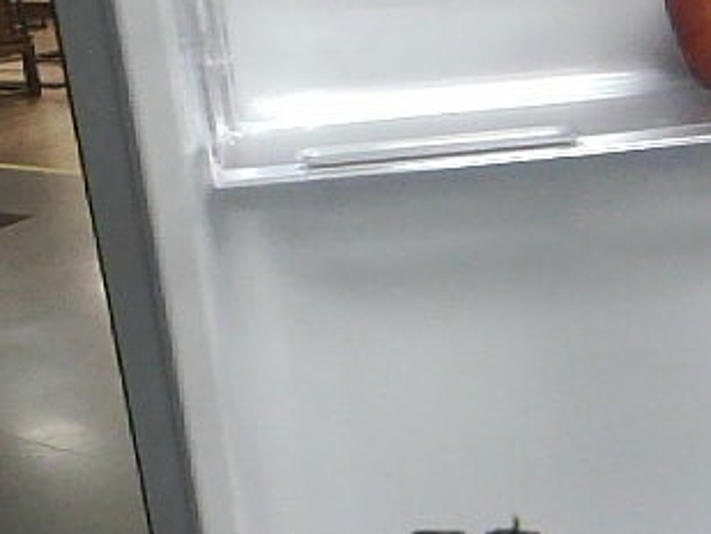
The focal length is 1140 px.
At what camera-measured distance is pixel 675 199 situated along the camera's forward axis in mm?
411

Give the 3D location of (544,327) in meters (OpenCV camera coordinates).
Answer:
(0.071, 0.023, 0.422)

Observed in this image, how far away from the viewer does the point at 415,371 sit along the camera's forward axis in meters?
0.423

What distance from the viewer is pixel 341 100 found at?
0.386 m

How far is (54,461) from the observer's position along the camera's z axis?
269.4cm

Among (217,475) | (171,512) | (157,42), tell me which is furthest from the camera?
(171,512)

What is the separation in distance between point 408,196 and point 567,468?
0.131m

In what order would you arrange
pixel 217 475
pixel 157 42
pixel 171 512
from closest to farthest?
pixel 157 42 → pixel 217 475 → pixel 171 512

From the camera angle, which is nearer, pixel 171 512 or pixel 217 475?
pixel 217 475

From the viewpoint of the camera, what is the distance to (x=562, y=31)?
39.0cm

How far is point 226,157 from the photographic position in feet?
1.164

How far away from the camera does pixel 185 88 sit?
352 mm

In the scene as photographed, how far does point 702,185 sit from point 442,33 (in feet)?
0.367

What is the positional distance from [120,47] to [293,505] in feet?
0.562

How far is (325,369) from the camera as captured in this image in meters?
0.416

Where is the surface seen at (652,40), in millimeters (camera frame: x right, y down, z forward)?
(103, -79, 393)

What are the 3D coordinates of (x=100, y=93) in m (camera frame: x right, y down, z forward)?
(-0.081, -0.055, 0.381)

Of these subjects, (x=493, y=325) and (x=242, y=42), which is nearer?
(x=242, y=42)

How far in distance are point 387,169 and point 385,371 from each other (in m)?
0.109

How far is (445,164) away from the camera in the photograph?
0.333 metres

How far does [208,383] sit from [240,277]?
36mm

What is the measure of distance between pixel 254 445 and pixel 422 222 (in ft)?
0.321

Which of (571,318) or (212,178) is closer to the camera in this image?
(212,178)
